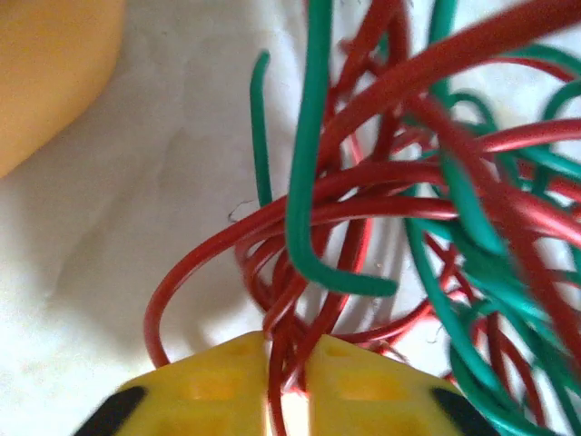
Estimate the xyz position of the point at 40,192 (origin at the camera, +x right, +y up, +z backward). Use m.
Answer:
(-0.061, 0.007, -0.089)

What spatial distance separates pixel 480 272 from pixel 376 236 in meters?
0.06

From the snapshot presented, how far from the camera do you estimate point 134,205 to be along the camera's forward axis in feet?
0.32

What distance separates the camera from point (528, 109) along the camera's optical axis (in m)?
0.16

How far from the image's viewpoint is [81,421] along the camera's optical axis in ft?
0.28

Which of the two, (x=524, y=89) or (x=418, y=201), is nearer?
(x=418, y=201)

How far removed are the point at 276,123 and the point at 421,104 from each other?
61 millimetres

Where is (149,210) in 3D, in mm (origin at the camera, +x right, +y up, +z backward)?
(-37, 3, -98)

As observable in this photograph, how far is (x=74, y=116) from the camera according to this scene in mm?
92

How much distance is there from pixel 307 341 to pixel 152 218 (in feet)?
0.17

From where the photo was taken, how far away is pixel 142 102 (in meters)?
0.10

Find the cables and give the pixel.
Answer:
[390, 191]

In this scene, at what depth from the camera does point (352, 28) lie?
0.13 metres

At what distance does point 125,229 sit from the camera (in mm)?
95

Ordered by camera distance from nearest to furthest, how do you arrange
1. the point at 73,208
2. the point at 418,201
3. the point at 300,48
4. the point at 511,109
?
the point at 418,201 → the point at 73,208 → the point at 300,48 → the point at 511,109

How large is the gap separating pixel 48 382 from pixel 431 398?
3.33 inches

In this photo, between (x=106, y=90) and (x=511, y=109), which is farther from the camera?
(x=511, y=109)

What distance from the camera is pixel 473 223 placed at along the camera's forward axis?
0.197ft
